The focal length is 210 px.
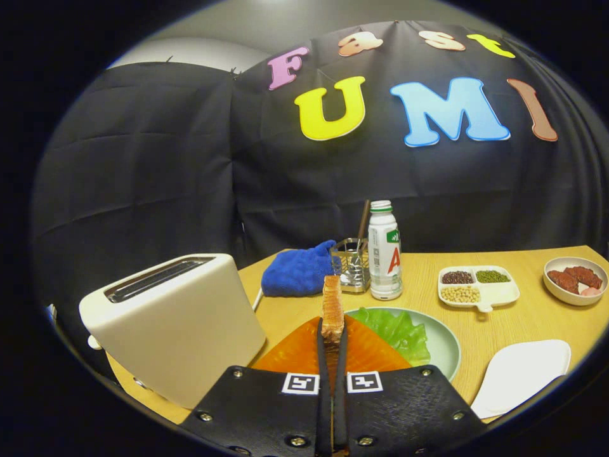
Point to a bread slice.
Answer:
(332, 304)

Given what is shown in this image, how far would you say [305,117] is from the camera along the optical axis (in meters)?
0.744

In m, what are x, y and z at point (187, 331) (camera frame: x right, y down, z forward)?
(-0.121, 0.112, 0.158)

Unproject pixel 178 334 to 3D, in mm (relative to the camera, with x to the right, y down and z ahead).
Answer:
(-127, 113, 147)

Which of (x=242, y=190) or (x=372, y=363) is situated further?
(x=242, y=190)

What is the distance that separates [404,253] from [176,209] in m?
0.957

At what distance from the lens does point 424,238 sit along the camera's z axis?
1.897 feet

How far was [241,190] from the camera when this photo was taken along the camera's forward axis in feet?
3.438

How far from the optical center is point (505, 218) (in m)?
0.397

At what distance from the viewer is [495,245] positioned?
0.433 meters

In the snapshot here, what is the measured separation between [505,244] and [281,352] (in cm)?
69.9

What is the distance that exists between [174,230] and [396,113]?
1036 millimetres

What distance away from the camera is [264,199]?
37.86 inches

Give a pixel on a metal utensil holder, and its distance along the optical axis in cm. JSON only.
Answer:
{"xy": [352, 266], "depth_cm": 41.1}

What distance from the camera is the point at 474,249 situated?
483 millimetres

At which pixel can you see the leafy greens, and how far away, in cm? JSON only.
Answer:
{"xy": [394, 330], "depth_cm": 22.1}

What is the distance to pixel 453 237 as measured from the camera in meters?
0.519

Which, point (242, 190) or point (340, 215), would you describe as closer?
point (340, 215)

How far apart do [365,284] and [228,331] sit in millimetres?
296

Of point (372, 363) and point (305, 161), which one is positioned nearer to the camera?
point (372, 363)
